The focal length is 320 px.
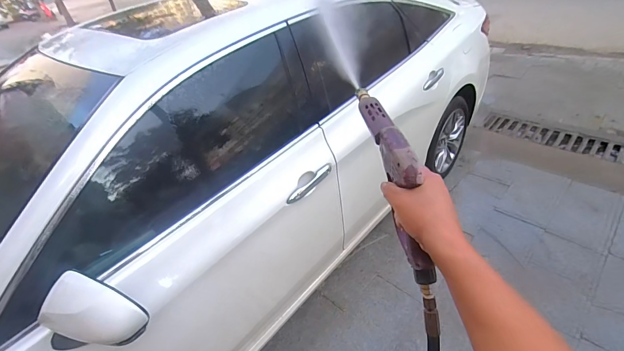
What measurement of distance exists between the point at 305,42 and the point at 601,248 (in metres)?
2.084

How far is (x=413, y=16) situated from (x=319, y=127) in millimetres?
1275

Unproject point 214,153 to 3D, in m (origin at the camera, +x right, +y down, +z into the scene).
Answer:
(-0.455, -0.101, 1.511)

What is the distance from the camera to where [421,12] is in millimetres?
2128

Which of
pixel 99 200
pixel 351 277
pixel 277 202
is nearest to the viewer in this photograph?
pixel 99 200

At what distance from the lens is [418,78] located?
5.557 ft

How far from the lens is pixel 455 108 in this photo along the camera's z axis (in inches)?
87.36

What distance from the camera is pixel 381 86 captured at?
154.2cm

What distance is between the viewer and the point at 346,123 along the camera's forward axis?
1.336 meters

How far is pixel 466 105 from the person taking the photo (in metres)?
2.360

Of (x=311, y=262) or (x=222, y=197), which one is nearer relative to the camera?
(x=222, y=197)

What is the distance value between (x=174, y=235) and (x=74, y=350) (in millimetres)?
362

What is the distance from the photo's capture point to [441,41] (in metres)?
1.916

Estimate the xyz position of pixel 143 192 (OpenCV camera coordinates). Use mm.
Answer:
(-711, 74, 1358)

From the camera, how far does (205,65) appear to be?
3.430ft

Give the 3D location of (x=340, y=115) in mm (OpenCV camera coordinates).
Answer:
(117, -247, 1331)

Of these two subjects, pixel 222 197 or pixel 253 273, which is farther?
pixel 253 273

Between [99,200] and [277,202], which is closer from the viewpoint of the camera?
[99,200]

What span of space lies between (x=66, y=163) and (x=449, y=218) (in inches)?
37.60

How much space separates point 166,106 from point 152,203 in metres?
0.597

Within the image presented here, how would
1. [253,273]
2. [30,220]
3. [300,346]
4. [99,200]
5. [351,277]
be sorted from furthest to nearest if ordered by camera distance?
[351,277], [300,346], [253,273], [99,200], [30,220]

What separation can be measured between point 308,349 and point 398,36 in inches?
64.43

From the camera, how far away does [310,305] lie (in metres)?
1.794
